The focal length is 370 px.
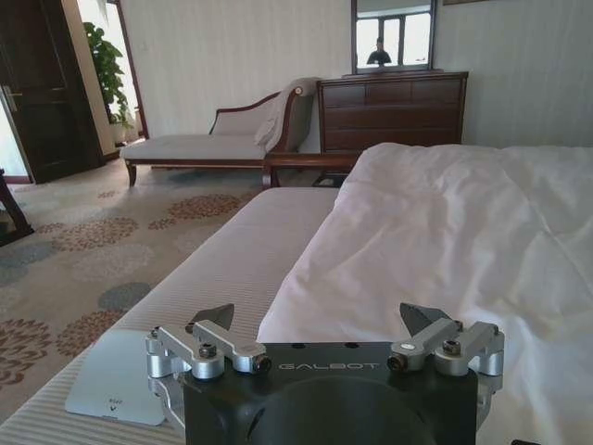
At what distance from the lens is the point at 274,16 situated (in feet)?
10.853

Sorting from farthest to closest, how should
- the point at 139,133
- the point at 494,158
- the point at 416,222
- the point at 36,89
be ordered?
the point at 139,133, the point at 36,89, the point at 494,158, the point at 416,222

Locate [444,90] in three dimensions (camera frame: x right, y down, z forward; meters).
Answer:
(1.107, -1.044, 2.769)

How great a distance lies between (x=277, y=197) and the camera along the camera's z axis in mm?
1616

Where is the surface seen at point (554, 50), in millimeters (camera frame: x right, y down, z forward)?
(2030, -1407, 2884)

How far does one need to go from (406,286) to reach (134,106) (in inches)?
218.11

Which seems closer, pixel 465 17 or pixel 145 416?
pixel 145 416

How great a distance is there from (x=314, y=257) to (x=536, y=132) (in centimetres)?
331.5

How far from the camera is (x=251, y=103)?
367.1cm

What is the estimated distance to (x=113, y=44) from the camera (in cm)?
474.6

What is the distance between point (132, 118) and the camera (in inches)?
203.78

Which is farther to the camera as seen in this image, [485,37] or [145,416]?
[485,37]

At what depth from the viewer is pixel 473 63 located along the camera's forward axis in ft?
10.043

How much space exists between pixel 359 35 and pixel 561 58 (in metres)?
1.612

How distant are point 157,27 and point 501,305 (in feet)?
13.420

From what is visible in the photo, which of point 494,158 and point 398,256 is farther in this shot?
point 494,158

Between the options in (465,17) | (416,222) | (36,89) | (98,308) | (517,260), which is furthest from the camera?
(36,89)

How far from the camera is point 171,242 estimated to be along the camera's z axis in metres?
2.288

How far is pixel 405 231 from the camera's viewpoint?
777 millimetres

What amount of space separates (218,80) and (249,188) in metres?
1.270

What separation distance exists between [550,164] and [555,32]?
242.0 centimetres

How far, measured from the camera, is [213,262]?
1.083 m

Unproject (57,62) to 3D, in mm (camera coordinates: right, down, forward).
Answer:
(-2549, -1750, 3841)
